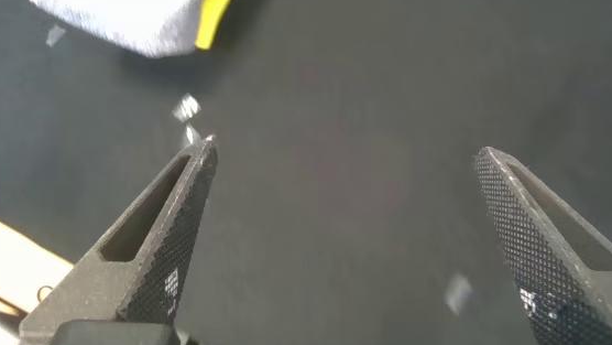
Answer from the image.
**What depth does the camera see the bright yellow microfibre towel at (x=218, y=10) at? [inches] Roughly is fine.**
~16 in.

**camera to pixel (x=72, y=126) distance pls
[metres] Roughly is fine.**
~0.43 m.

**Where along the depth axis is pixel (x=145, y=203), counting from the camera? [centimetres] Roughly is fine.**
~10 cm.

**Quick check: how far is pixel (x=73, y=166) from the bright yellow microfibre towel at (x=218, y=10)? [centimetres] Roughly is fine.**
~25 cm.

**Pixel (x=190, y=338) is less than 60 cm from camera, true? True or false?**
True.

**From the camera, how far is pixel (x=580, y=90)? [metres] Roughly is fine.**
~0.34 m.

